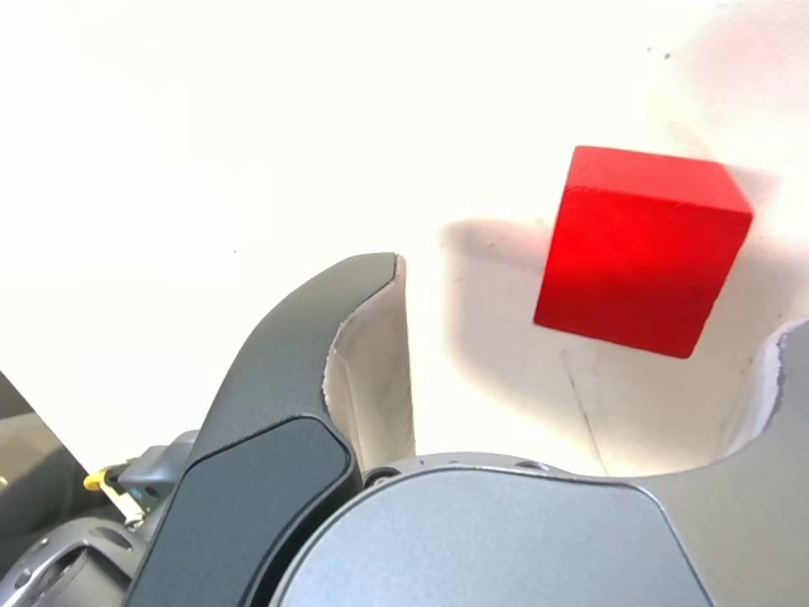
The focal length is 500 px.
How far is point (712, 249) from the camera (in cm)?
11.0
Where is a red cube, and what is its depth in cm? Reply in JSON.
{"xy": [642, 247], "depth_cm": 11.4}
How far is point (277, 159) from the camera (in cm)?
18.4
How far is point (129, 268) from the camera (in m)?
0.246
